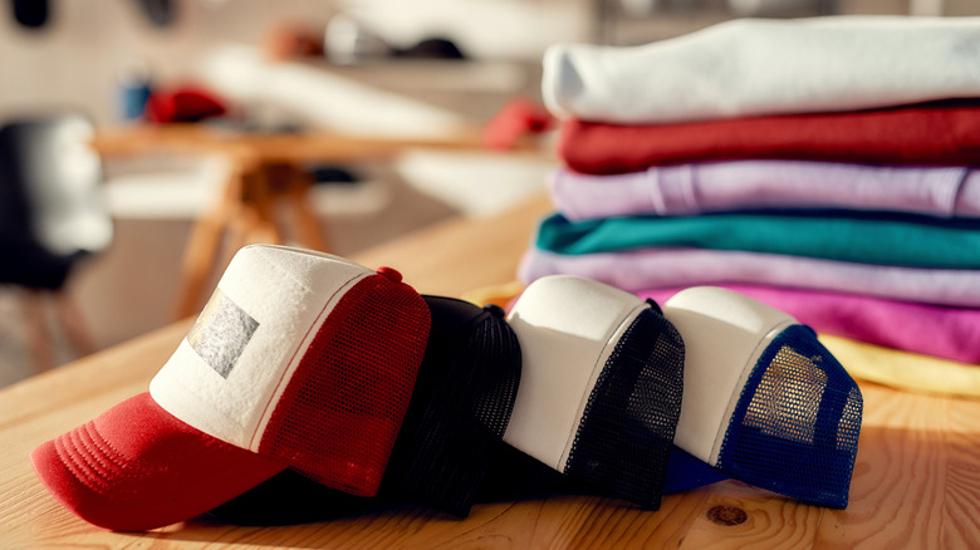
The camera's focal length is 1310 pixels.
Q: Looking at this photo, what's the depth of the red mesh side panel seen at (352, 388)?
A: 777 mm
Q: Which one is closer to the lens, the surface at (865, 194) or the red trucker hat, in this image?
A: the red trucker hat
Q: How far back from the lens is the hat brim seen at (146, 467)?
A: 774 mm
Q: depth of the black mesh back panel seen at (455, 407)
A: 793 mm
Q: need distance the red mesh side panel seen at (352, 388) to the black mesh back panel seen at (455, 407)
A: 64 mm
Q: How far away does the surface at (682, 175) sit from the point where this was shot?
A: 1114 mm
